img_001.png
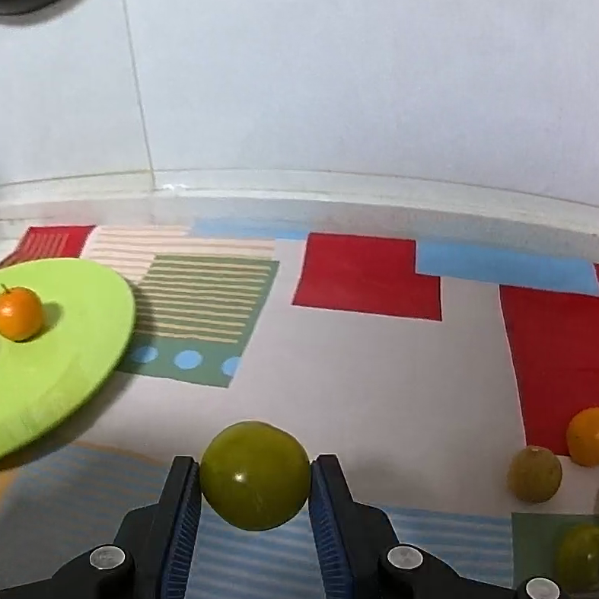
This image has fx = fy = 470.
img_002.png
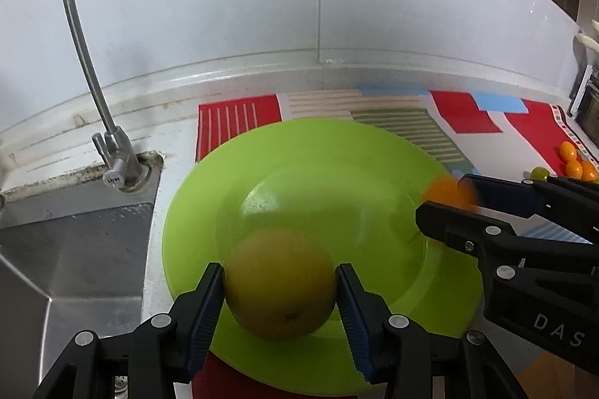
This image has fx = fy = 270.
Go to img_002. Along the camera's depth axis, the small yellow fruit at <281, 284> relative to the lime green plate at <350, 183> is closer.
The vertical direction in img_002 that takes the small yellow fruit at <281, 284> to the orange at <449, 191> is up.
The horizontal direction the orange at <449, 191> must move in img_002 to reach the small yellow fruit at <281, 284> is left.
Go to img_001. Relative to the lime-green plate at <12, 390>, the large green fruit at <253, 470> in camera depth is closer.
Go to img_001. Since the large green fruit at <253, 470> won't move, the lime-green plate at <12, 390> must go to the right in the image to meet it.
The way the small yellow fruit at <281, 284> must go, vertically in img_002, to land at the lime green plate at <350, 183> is up.
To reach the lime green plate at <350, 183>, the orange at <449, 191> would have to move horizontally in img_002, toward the left.
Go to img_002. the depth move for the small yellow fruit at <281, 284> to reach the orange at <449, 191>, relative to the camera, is farther
